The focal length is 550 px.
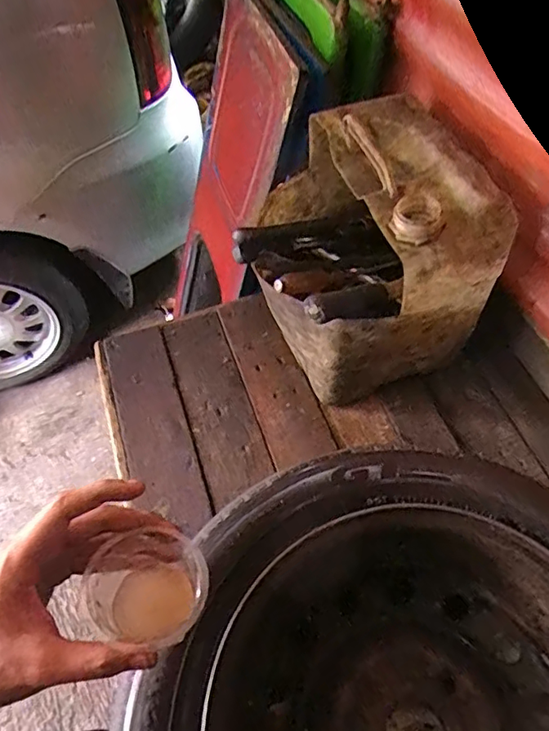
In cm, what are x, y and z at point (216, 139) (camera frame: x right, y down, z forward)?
(-11.6, -45.0, 109.3)

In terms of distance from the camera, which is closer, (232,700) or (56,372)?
(232,700)

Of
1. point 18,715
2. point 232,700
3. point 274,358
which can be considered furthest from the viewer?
point 18,715

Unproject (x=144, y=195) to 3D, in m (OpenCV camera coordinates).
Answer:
(-0.343, -0.448, 1.444)

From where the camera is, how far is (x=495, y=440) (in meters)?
0.783

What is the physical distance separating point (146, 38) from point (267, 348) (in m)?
0.842

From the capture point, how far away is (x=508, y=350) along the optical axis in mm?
878

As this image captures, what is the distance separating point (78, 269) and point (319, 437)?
0.998 metres

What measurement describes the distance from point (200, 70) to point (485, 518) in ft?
7.115

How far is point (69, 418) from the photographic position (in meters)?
1.662

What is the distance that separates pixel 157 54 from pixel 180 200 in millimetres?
367

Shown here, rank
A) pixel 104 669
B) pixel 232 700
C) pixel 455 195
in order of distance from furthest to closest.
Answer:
pixel 455 195
pixel 232 700
pixel 104 669

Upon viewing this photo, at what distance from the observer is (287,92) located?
768 millimetres

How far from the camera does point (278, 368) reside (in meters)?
0.860

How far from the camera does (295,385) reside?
834 mm

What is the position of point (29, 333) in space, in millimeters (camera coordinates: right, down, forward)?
(-708, -93, 1588)

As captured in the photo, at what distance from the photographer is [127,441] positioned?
0.786 metres

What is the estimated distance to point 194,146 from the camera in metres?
1.416

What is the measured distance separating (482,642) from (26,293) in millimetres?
1354

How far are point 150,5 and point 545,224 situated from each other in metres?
0.958

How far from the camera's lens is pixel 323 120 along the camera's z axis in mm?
736

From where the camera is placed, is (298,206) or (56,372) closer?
(298,206)

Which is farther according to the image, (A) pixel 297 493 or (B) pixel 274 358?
(B) pixel 274 358
